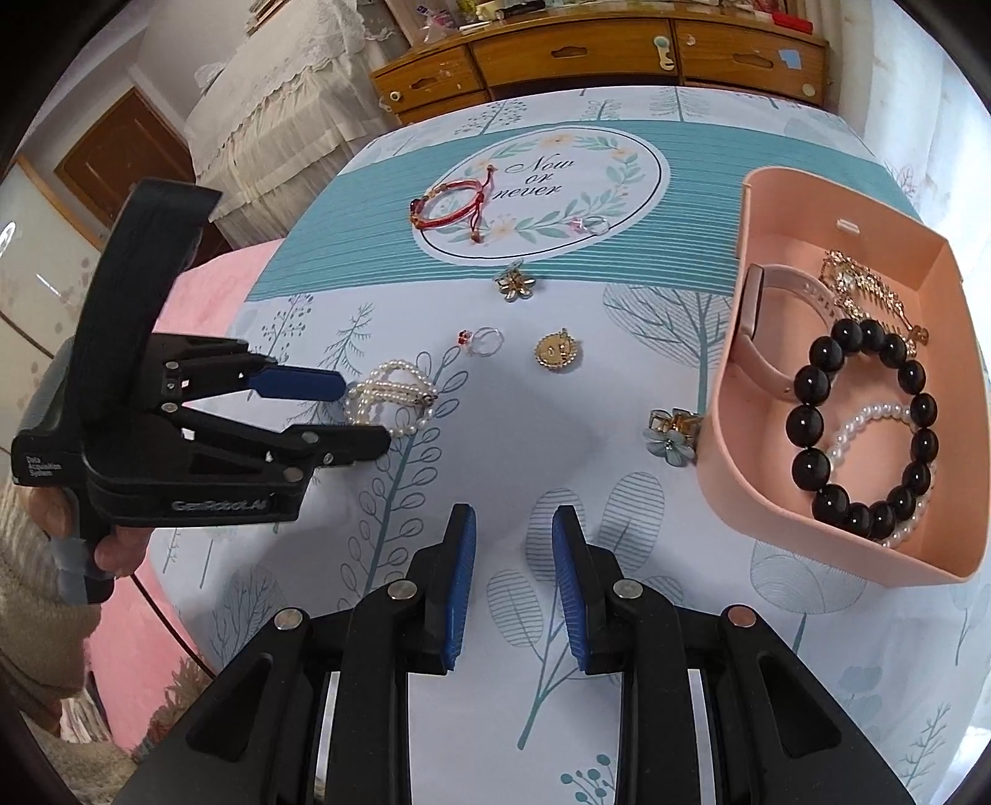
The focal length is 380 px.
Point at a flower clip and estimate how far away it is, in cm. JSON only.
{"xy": [671, 436], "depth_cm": 13.9}
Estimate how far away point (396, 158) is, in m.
0.364
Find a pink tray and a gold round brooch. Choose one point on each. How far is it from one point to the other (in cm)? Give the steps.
Pink tray: pixel (731, 396), depth ≈ 13.7 cm
Gold round brooch: pixel (557, 354), depth ≈ 17.2 cm
Offset in the image plane ≈ 7.2 cm
Depth offset = 17.2 - 13.7 = 3.5 cm
Distance = sqrt(offset in the image plane^2 + depth offset^2) = sqrt(7.2^2 + 3.5^2) = 8.0 cm
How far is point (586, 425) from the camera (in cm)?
15.8
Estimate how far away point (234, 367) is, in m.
0.151
